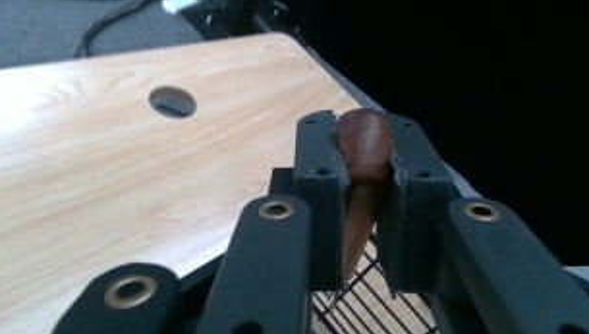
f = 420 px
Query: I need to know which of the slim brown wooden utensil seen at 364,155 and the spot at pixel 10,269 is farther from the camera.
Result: The more distant is the spot at pixel 10,269.
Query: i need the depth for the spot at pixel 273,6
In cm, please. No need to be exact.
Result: Somewhere near 160 centimeters.
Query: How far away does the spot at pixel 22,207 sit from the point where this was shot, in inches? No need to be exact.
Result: Around 13 inches.
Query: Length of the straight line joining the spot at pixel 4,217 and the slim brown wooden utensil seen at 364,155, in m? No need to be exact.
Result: That's roughly 0.33 meters.
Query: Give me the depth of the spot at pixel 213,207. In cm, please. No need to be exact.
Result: About 40 centimeters from the camera.
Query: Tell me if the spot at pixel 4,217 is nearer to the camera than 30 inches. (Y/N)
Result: Y
